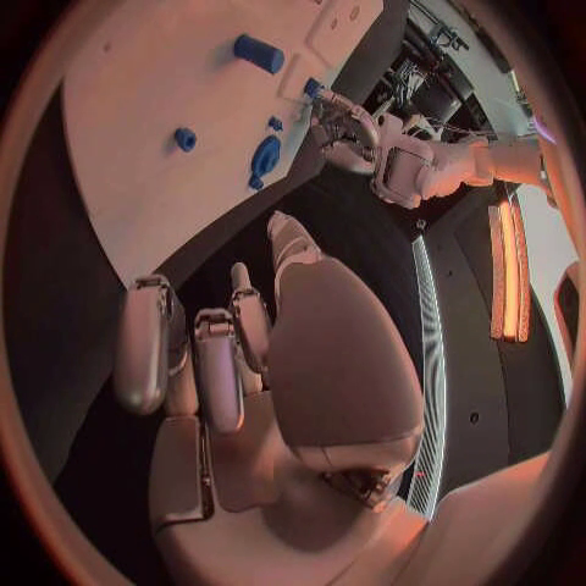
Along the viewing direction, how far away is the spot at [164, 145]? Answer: 8.5 cm
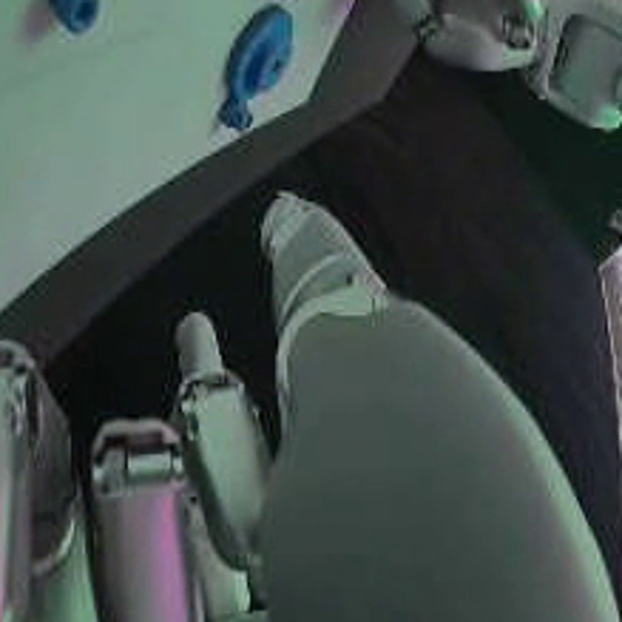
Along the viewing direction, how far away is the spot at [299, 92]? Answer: 38.4 cm
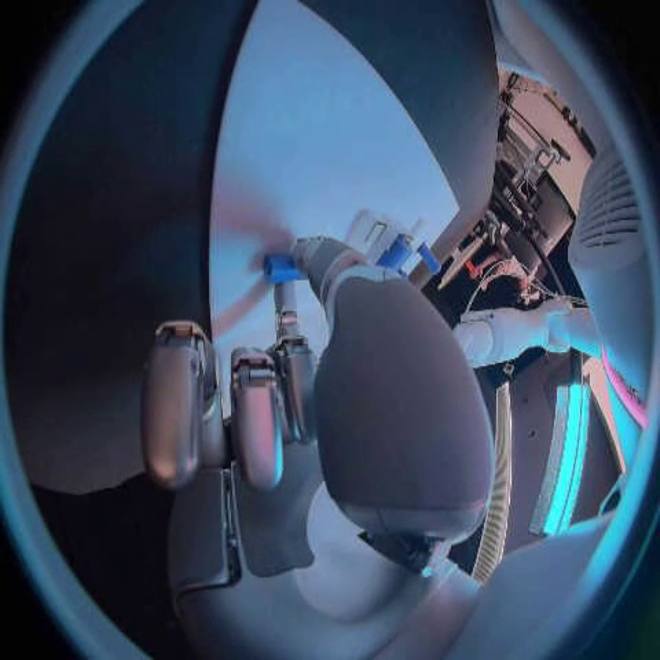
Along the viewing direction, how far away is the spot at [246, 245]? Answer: 9.3 cm
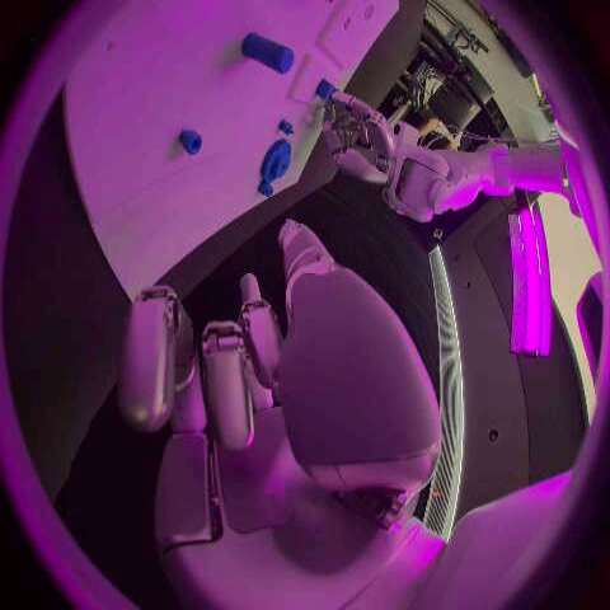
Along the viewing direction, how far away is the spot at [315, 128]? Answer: 25.8 cm
